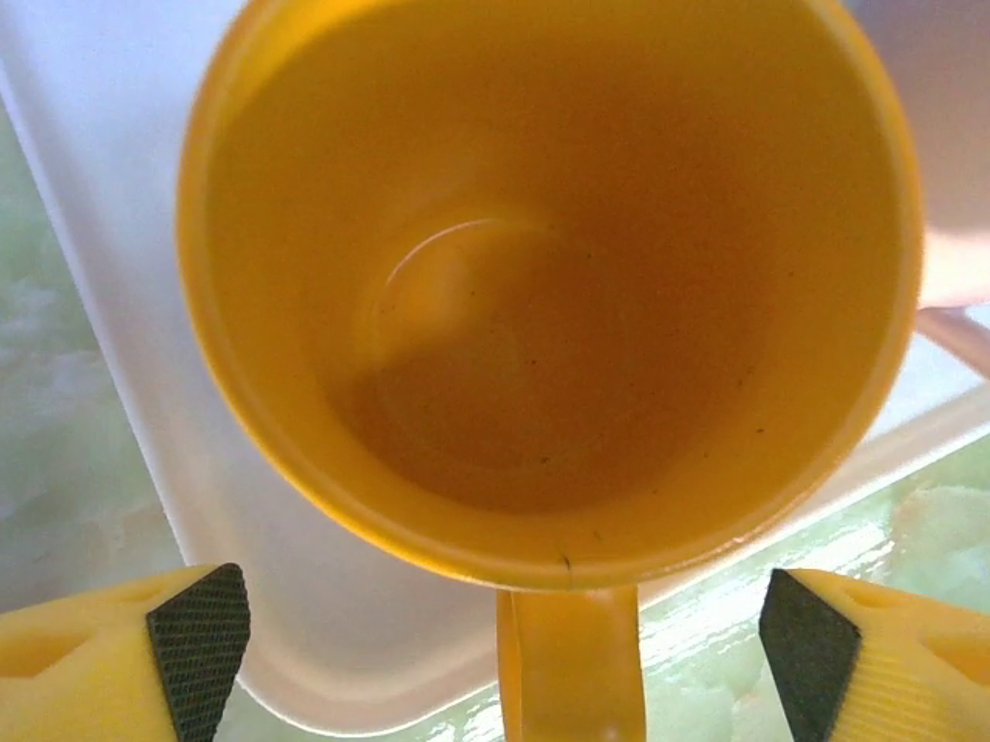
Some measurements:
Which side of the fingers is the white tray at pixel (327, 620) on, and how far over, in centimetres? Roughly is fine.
Just about 4 centimetres left.
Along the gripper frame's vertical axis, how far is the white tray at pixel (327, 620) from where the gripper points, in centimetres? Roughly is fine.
It's 5 centimetres down.
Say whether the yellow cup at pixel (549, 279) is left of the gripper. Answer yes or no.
No
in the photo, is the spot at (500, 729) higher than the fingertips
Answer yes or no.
No.
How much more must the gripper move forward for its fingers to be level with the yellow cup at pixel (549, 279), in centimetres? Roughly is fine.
7 centimetres along the approach axis.
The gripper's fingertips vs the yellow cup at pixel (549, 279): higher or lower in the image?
In the image, the gripper's fingertips appear lower than the yellow cup at pixel (549, 279).
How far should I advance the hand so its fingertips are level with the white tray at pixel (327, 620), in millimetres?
About 31 millimetres, forward only.
